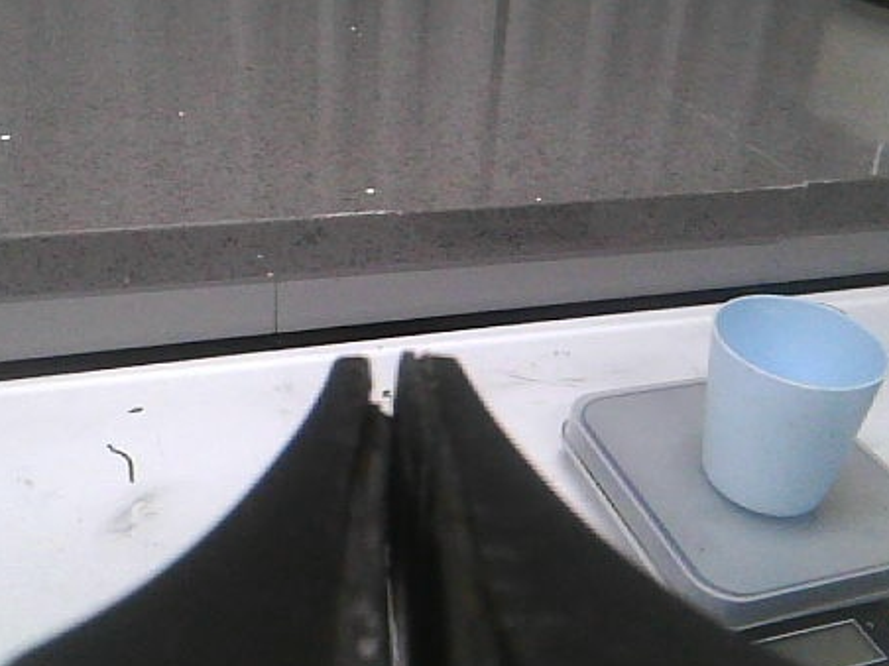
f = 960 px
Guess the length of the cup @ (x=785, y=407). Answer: 102 millimetres.
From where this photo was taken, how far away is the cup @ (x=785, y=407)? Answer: 419 millimetres.
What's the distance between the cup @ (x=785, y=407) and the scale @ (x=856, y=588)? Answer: 90 millimetres.
